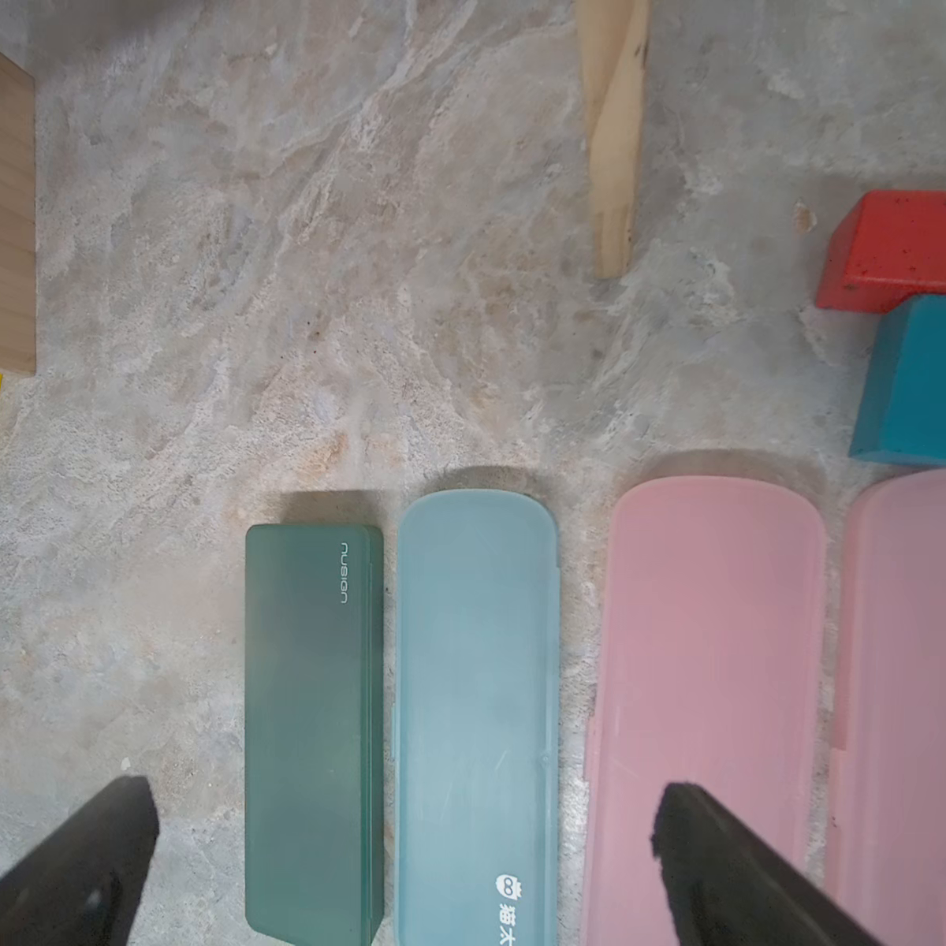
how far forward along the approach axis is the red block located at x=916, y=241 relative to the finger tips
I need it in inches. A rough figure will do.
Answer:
~5 inches
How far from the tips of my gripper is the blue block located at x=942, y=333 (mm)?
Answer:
~219 millimetres
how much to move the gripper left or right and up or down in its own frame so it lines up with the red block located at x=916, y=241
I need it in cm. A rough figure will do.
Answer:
right 17 centimetres, then up 8 centimetres
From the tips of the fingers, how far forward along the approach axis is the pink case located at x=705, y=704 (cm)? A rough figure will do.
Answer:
~10 centimetres
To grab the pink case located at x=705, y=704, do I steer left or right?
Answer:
right
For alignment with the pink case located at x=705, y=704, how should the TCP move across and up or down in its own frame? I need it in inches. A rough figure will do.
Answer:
right 5 inches, then down 3 inches
